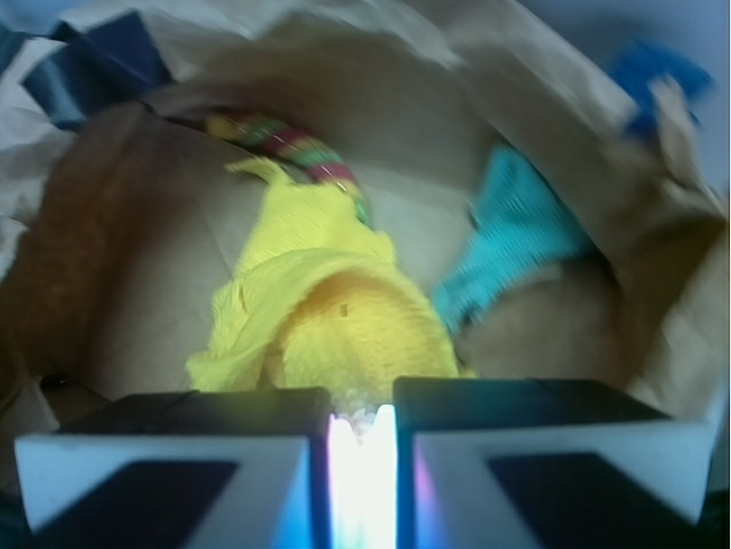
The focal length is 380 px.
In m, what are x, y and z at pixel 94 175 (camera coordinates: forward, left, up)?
(0.176, 0.123, 0.051)

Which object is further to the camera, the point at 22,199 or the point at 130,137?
the point at 130,137

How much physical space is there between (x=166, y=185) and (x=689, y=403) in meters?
0.224

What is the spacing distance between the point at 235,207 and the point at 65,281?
93 mm

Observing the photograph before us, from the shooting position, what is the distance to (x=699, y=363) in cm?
9.1

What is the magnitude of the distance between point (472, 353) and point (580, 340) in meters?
0.055

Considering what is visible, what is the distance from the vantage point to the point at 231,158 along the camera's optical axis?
0.620ft

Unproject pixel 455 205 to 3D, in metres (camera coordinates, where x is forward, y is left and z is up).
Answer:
(0.195, -0.056, 0.039)

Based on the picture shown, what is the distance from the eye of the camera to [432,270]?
0.630ft

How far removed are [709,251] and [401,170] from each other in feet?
0.432

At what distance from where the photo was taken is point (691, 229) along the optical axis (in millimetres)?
106

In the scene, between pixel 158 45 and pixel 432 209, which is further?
pixel 432 209

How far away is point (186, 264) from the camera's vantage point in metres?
0.189

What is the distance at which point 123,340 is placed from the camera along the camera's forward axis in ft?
0.613

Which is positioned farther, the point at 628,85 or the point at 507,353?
the point at 507,353

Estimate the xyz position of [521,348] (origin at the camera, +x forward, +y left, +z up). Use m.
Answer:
(0.190, -0.089, -0.035)

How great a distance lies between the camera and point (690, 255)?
0.105m

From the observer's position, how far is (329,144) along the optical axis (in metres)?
0.189

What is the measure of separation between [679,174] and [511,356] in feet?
0.380

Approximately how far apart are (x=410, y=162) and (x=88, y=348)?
0.191m

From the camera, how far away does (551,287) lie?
0.617 ft
